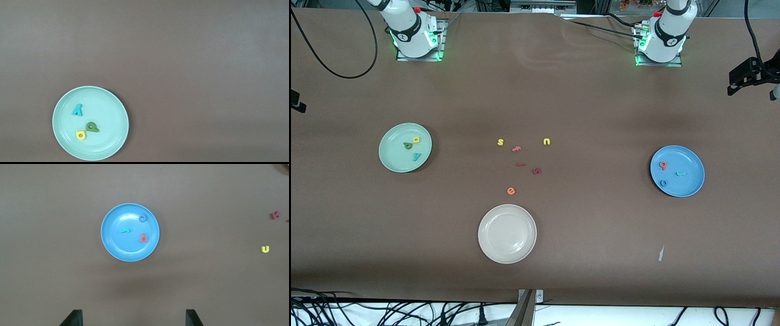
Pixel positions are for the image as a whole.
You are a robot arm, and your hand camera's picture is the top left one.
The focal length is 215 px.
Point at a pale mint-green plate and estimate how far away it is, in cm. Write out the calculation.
Pixel: (110, 141)
Edge pixels: (52, 123), (128, 123)
Apparent size = 128 − 52 = 76 px
True size ≈ 19.9 cm
Distance = focal length × true size ÷ apparent size = 215 × 19.9 ÷ 76 = 56.3 cm
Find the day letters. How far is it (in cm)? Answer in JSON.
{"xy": [93, 127], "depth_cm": 56.8}
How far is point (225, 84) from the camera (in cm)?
53.3
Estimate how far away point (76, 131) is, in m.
0.58
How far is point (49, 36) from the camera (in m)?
0.54
